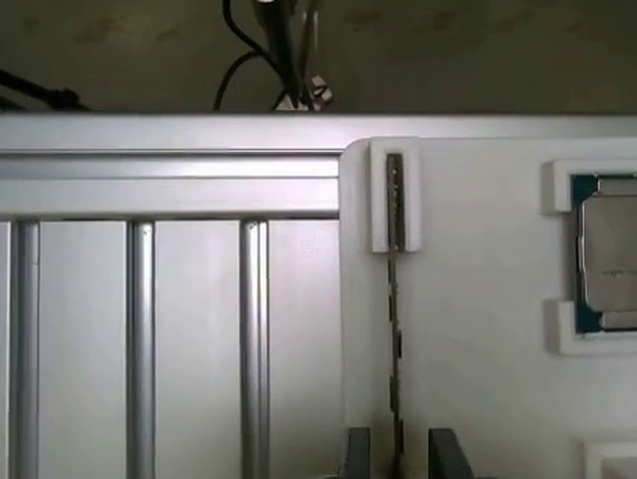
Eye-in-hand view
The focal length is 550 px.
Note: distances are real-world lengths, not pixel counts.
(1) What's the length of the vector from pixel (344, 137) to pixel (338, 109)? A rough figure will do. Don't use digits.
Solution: eighty-eight centimetres
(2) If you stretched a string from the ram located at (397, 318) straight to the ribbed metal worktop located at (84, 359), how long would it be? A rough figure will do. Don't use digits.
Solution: eleven centimetres
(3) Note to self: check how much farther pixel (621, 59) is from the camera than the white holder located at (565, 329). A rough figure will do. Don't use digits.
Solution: eighty-seven centimetres
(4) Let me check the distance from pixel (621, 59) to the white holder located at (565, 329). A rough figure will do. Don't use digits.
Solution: one hundred nine centimetres
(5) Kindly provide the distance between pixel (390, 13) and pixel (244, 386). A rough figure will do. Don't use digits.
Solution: one hundred two centimetres
